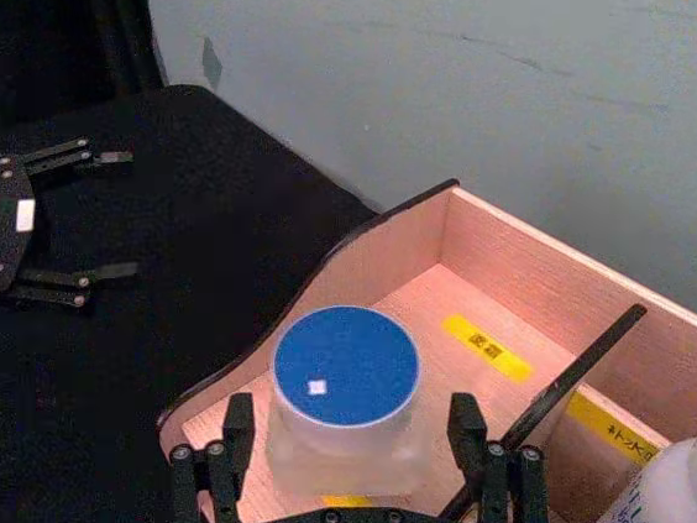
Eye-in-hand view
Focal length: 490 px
Depth-wise, the spot at pixel (543, 111) or the spot at pixel (319, 387): which comes first? Reply in plain English.
Answer:
The spot at pixel (319, 387), it seems.
i need the depth for the blue lid at (345, 371)
A rough figure will do. Reply in plain English.
Answer:
The blue lid at (345, 371) sits about 16 centimeters away.
Need depth of the spot at pixel (260, 37) from the camera. A rough figure will do. Reply in plain English.
Answer:
About 54 centimeters.
